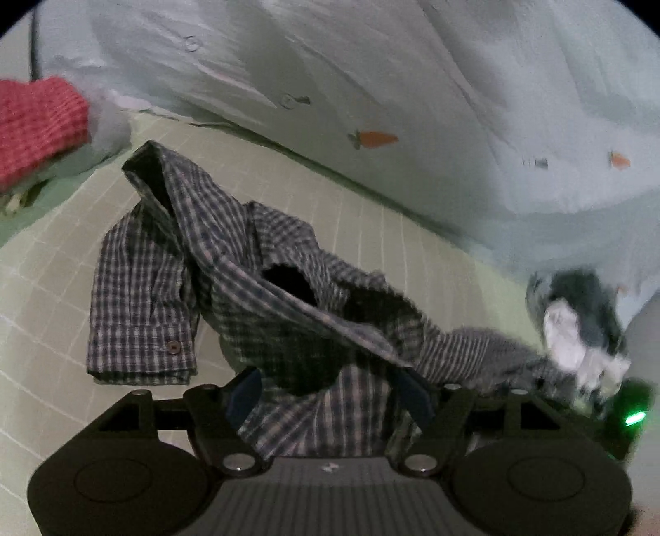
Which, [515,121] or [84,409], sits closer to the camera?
[84,409]

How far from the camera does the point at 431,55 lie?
0.308m

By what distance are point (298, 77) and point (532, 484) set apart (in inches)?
19.22

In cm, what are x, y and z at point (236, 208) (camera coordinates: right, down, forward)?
(-9.1, -8.4, 28.2)

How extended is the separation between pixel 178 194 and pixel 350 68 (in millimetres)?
298

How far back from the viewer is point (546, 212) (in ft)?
1.559

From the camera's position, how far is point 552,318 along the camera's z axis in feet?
1.827

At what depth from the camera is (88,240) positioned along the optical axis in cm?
24.8

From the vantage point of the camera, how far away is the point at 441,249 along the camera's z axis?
20.56 inches

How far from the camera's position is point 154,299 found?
251mm

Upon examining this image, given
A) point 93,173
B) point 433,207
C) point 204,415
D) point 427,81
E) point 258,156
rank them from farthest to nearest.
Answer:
point 433,207 > point 258,156 > point 427,81 > point 93,173 > point 204,415

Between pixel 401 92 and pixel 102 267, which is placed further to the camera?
pixel 401 92

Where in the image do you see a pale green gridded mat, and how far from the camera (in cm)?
(338,215), 44.2 cm

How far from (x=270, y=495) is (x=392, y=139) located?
48.9 centimetres

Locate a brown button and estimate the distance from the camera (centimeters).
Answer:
[173, 347], 23.5 centimeters

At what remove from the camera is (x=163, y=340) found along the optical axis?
234mm

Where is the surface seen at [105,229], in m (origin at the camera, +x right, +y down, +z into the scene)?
(-0.245, -0.071, 0.264)

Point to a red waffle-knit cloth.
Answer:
(37, 124)

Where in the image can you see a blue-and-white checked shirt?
(231,264)

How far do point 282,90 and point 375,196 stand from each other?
242mm

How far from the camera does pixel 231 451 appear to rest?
0.205ft
